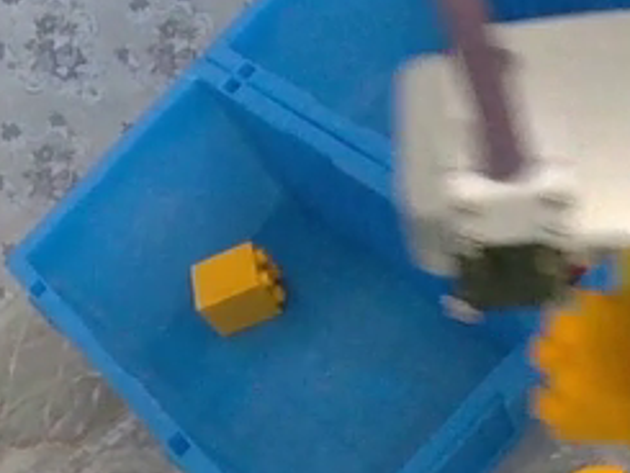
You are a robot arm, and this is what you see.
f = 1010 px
[request] What would you say the width of the lone brick is (millimetres)? Digits only.
[reply] 48
[request] Give a pixel on the orange-yellow studded plastic brick, and its distance along the optical axis in millimetres.
[reply] column 610, row 363, 240 mm
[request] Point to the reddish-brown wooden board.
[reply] no reddish-brown wooden board visible
